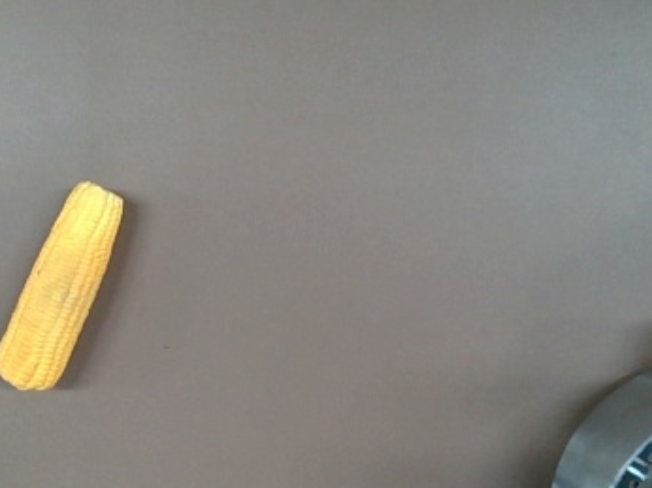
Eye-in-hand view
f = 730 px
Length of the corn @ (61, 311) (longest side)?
6.1 in
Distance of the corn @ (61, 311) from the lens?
20.0 in
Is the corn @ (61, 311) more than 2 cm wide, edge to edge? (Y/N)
Y
